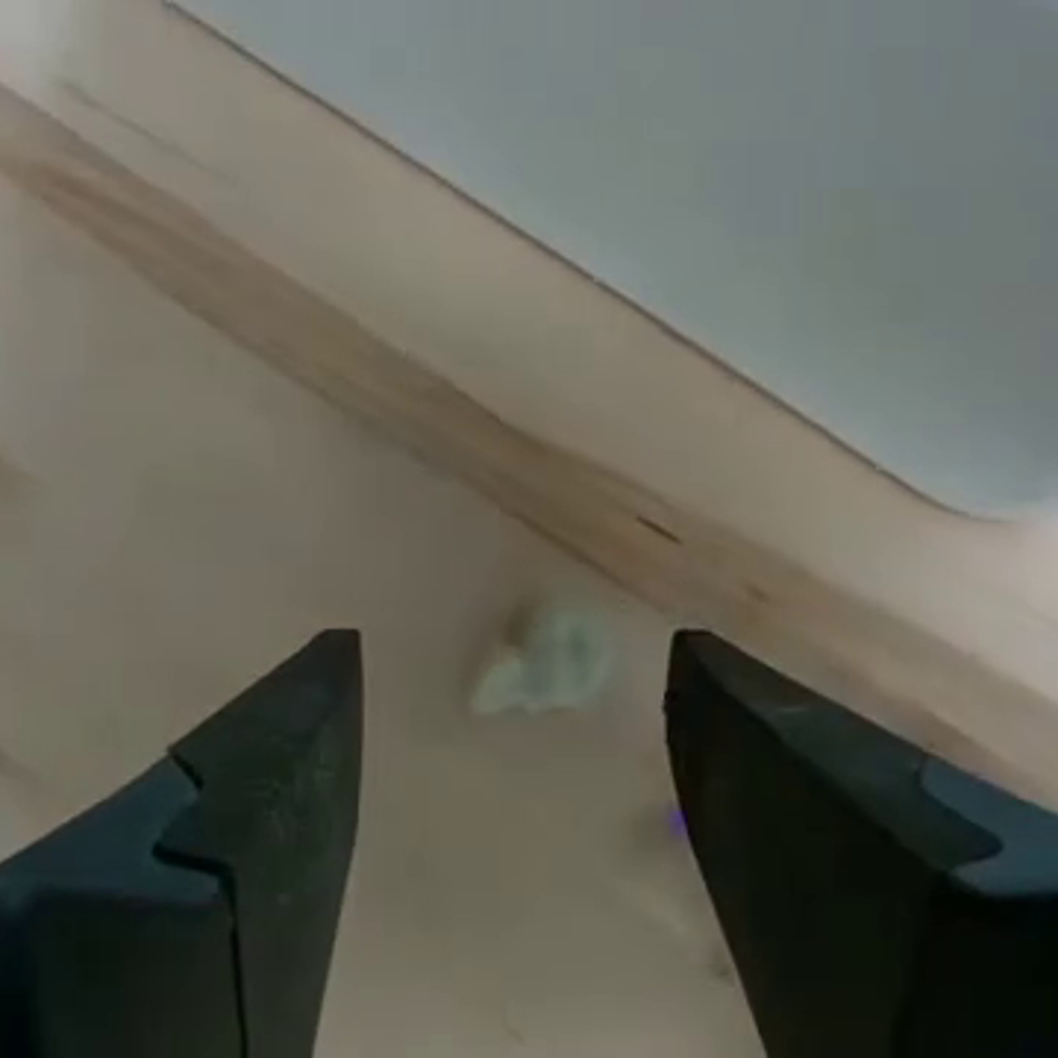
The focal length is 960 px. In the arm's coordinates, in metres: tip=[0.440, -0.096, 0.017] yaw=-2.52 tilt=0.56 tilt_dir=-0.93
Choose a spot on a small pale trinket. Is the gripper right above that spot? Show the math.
Small pale trinket: pixel (542, 662)
Where the gripper would land: (527, 691)
Gap right in the image ≈ 0.002 m
Gap up in the image ≈ 0.005 m
Image right, in the arm's axes = (cos(yaw), sin(yaw)) = (cos(-2.52), sin(-2.52)) = (-0.813, -0.582)
Image up, in the arm's axes = (-sin(yaw), cos(yaw)) = (0.582, -0.813)
Move = gap right × image right + gap up × image up = 0.002 × (-0.813, -0.582) + 0.005 × (0.582, -0.813) = (0.001, -0.005) m
New position = tip + move = (0.440, -0.096) + (0.001, -0.005) = (0.441, -0.101) m
Distance to move = √(0.001² + (-0.005)²) = 0.005 m
Lined up (within 0.02 m)? 0.005 < 0.02, so yes
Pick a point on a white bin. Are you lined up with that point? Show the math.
White bin: pixel (924, 236)
Where the gripper would land: (527, 691)
Gap right in the image ≈ 0.034 m
Gap up in the image ≈ 0.040 m
Image right, in the arm's axes = (cos(yaw), sin(yaw)) = (cos(-2.52), sin(-2.52)) = (-0.813, -0.582)
Image up, in the arm's axes = (-sin(yaw), cos(yaw)) = (0.582, -0.813)
Move = gap right × image right + gap up × image up = 0.034 × (-0.813, -0.582) + 0.040 × (0.582, -0.813) = (-0.004, -0.052) m
New position = tip + move = (0.440, -0.096) + (-0.004, -0.052) = (0.436, -0.148) m
Distance to move = √((-0.004)² + (-0.052)²) = 0.052 m
Lined up (within 0.02 m)? 0.052 ≥ 0.02, so no
